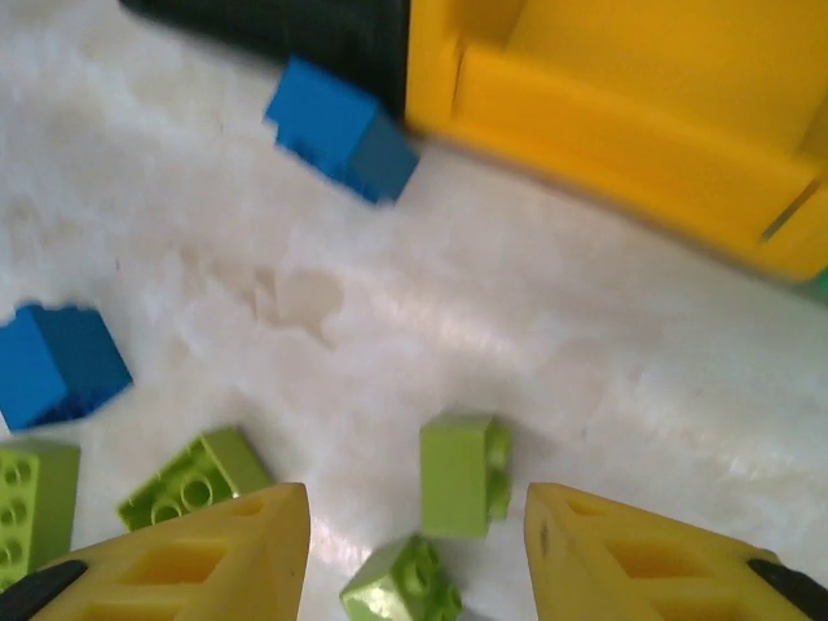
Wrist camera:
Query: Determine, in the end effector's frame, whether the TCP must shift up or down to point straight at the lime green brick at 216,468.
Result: Down
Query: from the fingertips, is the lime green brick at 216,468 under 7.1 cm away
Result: No
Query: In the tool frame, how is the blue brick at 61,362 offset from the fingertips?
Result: 13.2 cm left, 2.6 cm down and 9.4 cm forward
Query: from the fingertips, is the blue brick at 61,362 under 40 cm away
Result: Yes
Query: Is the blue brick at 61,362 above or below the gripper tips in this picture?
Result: Above
